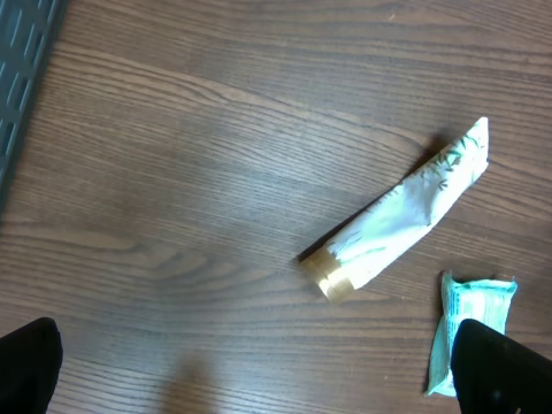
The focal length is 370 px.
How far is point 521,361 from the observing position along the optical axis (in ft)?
0.25

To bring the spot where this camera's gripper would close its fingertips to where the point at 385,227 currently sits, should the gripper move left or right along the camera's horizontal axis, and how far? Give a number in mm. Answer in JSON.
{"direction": "right", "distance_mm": 105}

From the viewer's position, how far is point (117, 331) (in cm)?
33.9

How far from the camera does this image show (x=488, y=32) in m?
0.39

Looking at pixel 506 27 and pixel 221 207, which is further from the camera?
pixel 506 27

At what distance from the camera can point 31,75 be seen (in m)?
0.29

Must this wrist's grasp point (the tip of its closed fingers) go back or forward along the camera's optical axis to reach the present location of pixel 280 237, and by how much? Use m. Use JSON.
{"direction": "forward", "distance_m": 0.266}

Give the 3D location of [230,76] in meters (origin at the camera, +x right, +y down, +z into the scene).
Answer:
(-0.043, -0.122, 0.347)

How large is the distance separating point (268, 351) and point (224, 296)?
2.75 inches

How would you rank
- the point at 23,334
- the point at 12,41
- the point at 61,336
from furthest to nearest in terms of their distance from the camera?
1. the point at 61,336
2. the point at 12,41
3. the point at 23,334

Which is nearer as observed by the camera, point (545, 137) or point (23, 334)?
point (23, 334)

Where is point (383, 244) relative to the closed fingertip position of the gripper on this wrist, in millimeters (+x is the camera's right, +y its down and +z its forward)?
(100, -2, 234)

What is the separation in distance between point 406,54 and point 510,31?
0.11 m

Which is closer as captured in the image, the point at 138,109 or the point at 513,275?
the point at 138,109

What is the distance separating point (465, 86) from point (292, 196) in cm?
20.7

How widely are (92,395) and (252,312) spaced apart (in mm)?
169

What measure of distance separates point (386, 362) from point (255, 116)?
10.93 inches

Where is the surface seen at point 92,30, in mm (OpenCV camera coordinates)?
(-166, -160, 325)

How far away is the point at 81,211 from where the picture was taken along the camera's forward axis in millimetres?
330

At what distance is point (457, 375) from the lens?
0.09m

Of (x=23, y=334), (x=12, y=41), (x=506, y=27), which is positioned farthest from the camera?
(x=506, y=27)

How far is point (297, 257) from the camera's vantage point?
36.4 centimetres

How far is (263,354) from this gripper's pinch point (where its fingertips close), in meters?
0.29

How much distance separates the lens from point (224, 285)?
354 mm

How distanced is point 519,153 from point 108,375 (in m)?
0.46

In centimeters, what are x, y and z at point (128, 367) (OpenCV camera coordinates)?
(-14.0, 15.2, 34.2)

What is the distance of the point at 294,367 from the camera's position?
368 millimetres
